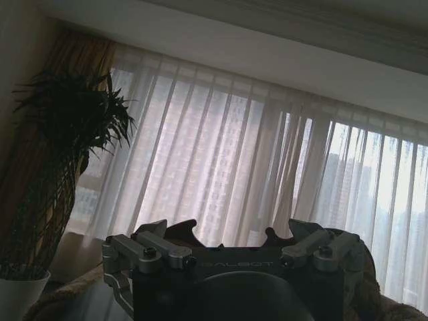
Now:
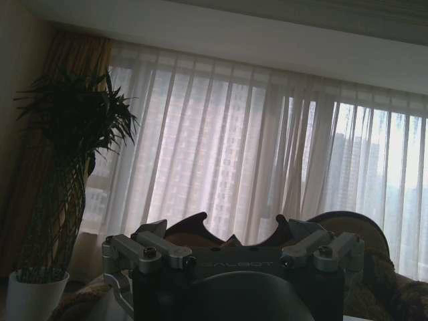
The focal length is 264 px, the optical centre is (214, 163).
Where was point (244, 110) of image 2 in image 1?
[241, 122]
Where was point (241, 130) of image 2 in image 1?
[237, 142]
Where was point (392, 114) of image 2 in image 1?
[386, 137]
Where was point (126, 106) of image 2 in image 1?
[125, 108]
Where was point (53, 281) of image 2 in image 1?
[34, 279]
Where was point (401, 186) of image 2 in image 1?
[391, 208]
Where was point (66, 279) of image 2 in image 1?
[47, 278]
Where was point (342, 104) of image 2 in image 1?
[337, 124]
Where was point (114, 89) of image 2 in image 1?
[114, 90]
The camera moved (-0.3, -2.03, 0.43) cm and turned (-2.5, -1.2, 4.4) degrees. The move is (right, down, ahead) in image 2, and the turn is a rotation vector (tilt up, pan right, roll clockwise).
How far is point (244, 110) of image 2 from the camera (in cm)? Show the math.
Match in image 1: (241, 122)
Lens distortion: small
Without the rotation = (241, 122) rotated by (2.5, 1.2, -4.4) degrees = (243, 108)
Disparity in y = 108 - 110 = -2 px, too small to triangulate
Depth ≈ 255.4 cm
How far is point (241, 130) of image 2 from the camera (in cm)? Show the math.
Match in image 1: (237, 142)
Lens distortion: small
Without the rotation = (237, 142) rotated by (2.5, 1.2, -4.4) degrees = (241, 128)
Disparity in y = 128 - 130 = -2 px, too small to triangulate
Depth ≈ 253.1 cm
